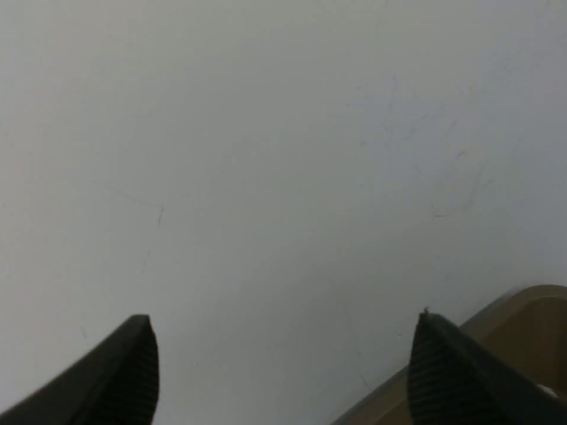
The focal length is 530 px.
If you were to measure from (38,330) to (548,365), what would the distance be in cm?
40.5

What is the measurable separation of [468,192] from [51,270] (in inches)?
10.45

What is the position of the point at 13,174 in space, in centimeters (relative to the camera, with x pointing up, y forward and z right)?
(1.6, 22.7, -11.6)

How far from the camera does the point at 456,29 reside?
31.2cm

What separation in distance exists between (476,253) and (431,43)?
0.17 m

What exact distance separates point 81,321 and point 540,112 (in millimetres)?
325

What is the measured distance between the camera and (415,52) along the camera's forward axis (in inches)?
11.94

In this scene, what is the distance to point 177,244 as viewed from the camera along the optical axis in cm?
27.8

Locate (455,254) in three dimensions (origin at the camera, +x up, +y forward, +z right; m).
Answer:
(-0.030, 0.385, 0.123)

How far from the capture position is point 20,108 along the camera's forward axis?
220 mm

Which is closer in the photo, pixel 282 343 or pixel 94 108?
pixel 94 108

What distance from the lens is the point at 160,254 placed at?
27.6 cm

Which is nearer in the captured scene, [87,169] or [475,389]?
[475,389]

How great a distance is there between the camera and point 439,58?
0.31m

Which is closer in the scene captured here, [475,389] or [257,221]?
[475,389]

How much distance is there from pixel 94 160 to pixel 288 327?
0.15 meters

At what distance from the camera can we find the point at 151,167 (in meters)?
0.26

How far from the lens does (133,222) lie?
0.26 m

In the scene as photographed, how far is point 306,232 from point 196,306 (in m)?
0.08

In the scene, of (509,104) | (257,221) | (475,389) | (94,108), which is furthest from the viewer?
(509,104)

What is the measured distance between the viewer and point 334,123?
0.30 metres

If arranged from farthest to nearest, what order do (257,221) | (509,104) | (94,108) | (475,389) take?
(509,104) > (257,221) > (94,108) > (475,389)

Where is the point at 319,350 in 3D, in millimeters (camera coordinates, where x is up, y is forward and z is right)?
(-90, 347, 23)
